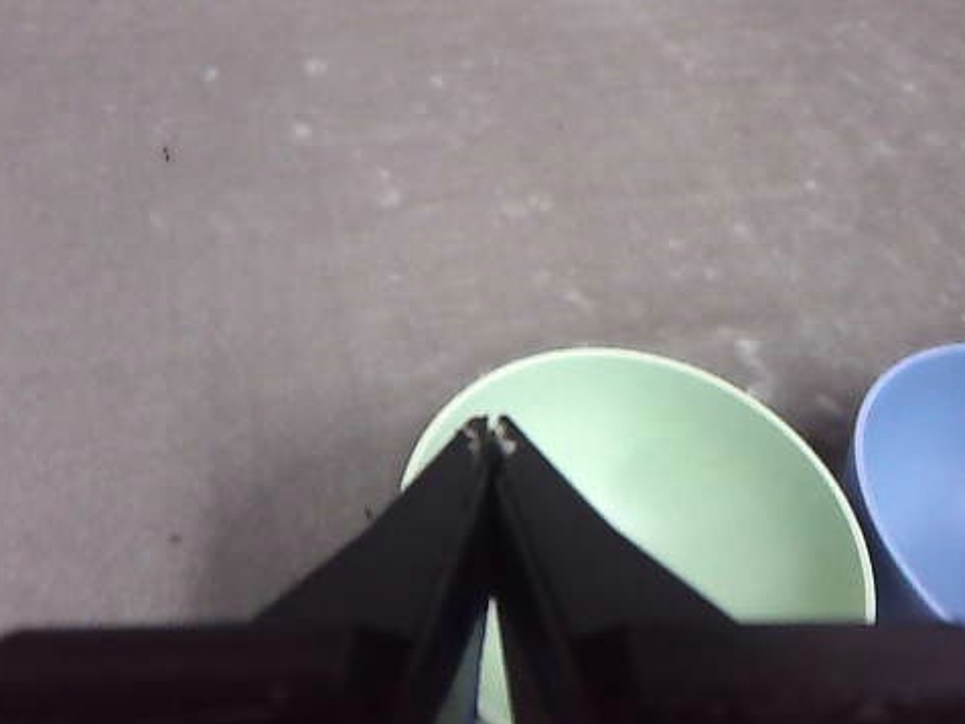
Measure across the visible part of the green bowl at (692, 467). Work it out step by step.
True size ≈ 14.2 cm
Edges: (460, 391), (867, 553)
Size in pixels = √((867 - 460)² + (553 - 391)²) = 438 px
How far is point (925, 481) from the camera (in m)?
0.39
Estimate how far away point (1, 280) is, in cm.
45.0
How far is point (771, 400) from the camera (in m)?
0.44
